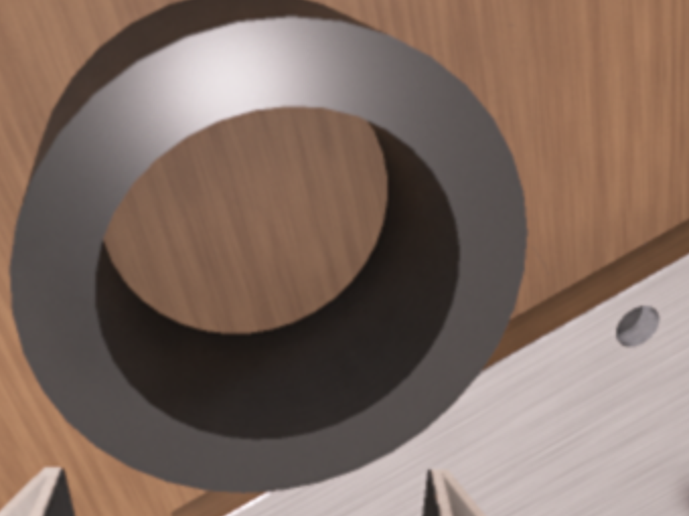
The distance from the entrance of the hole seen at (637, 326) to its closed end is 0.008 m.
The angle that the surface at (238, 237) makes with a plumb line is 90°.
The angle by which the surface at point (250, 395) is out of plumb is 0°.
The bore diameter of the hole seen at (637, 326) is 0.014 m.
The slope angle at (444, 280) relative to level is 90°.
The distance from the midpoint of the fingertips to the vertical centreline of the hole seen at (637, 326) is 0.129 m.
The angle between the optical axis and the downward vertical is 30°.
